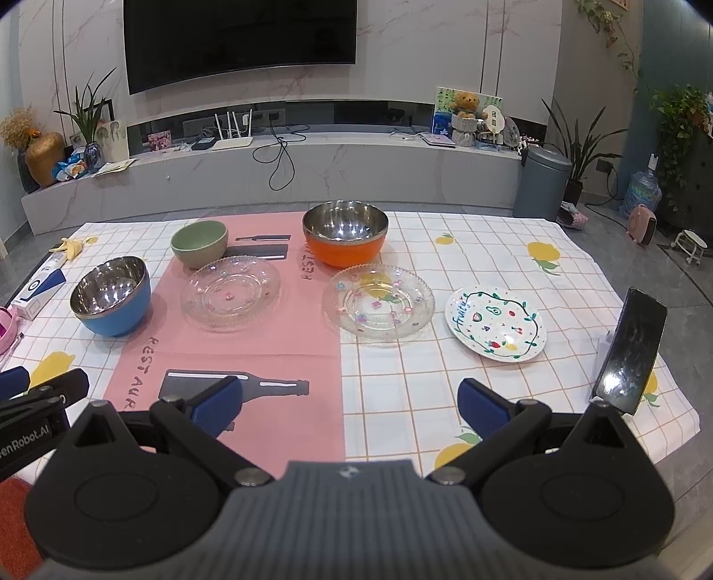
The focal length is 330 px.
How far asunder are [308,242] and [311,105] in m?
1.39

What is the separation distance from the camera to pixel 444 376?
354mm

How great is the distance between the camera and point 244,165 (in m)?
1.42

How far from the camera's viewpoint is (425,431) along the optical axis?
0.30 m

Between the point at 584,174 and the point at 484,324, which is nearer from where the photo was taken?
the point at 484,324

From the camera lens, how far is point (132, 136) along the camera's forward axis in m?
1.45

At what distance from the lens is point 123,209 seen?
147.5 centimetres

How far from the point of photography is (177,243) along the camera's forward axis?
476 millimetres

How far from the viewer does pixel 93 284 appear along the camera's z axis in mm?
372

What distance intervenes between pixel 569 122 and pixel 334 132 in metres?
1.41

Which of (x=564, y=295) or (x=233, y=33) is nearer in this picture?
(x=564, y=295)

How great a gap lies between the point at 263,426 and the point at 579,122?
2.22 meters

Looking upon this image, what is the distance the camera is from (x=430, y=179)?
1522mm

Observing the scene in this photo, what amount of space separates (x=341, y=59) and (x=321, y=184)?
24.62 inches

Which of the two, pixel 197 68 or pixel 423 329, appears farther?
pixel 197 68

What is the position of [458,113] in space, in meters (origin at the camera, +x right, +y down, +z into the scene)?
(0.542, -0.947, 1.447)

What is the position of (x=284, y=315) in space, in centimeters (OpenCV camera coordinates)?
(-8.6, 1.9, 42.1)

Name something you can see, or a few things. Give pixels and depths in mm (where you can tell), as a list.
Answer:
- small green bowl (199, 243)
- white painted plate (496, 321): 410 mm
- orange steel bowl (344, 238)
- pink mat (260, 350): 377 mm
- phone (631, 350): 295 mm
- blue steel bowl (112, 296)
